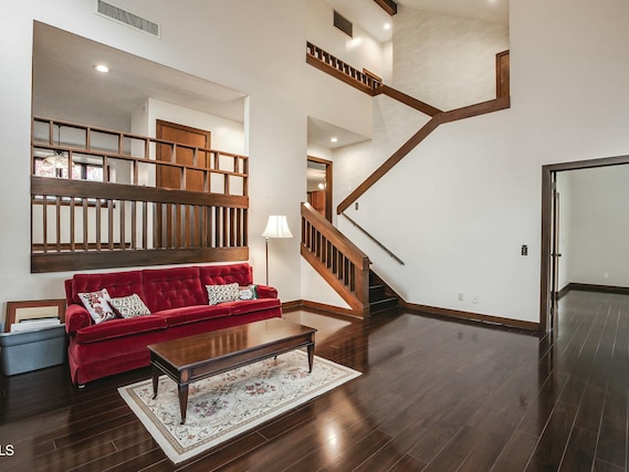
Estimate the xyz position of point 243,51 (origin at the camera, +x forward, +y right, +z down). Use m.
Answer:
(5.39, -1.15, -2.98)

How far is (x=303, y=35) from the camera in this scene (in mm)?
6323

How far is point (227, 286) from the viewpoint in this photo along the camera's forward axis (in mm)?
4556

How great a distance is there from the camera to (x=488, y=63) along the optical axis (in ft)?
23.9

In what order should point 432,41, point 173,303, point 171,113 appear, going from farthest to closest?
point 432,41 → point 171,113 → point 173,303

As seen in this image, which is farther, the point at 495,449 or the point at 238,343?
the point at 238,343

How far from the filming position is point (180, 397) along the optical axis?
2.28m

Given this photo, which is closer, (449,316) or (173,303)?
(173,303)

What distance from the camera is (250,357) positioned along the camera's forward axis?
2.72 meters

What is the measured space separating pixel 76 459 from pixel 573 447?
3.02 meters

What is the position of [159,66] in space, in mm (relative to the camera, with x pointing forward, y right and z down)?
(4574, -2133, -2326)

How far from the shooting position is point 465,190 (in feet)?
18.0

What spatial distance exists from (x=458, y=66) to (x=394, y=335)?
6.48m

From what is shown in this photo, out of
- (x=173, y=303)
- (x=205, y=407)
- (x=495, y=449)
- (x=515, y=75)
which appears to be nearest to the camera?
(x=495, y=449)

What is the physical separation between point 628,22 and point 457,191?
9.12ft

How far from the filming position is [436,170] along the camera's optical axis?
5.84 meters

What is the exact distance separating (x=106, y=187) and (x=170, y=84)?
2.08 meters

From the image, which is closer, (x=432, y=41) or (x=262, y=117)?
(x=262, y=117)

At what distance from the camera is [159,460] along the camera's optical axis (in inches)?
76.6

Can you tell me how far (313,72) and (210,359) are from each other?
581 centimetres

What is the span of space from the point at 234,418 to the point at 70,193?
3196 mm

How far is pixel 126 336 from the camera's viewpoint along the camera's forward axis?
3.22m

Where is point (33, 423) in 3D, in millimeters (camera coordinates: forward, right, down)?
(2317, -1971, 1319)
